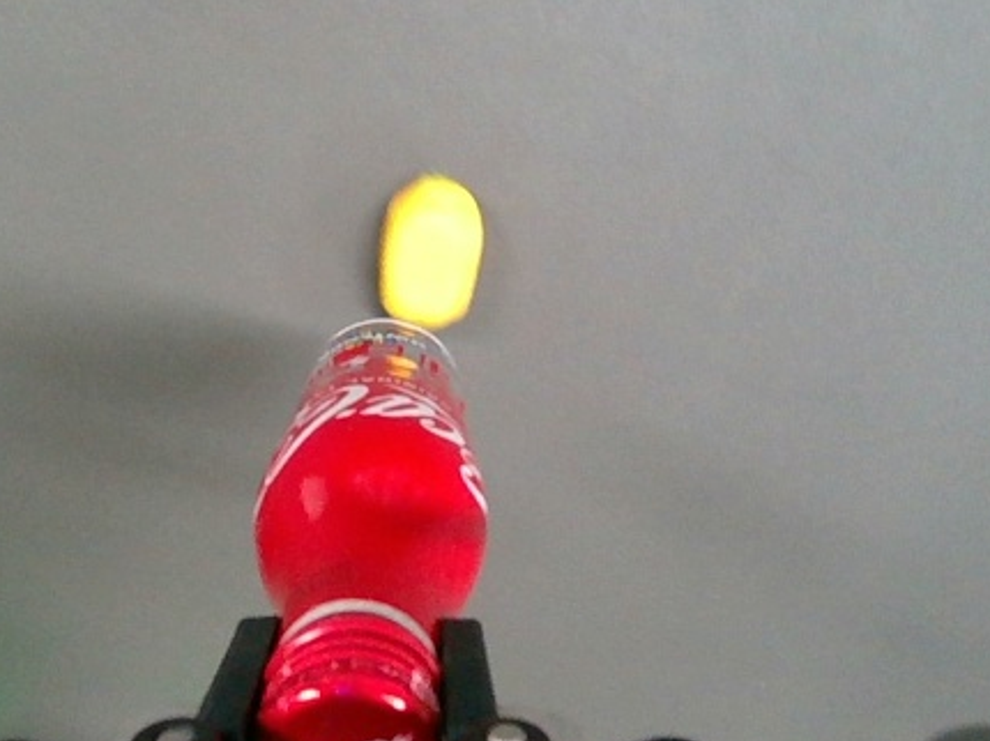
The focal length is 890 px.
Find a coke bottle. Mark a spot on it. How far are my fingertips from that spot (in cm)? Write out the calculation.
Where the fingertips would meet: pixel (348, 669), depth ≈ 15.5 cm
Coke bottle: pixel (371, 507), depth ≈ 16.7 cm
Ahead = object depth - fingertip depth = 16.7 - 15.5 = 1.2 cm
Right of the fingertips ≈ 0.4 cm
Down from the fingertips ≈ -2.6 cm
Straight-line distance = √(ahead² + right² + down²) = √(1.2² + 0.4² + (-2.6)²) = 2.9 cm
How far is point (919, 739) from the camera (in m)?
0.61
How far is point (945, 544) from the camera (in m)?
0.56
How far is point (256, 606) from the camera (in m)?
0.56
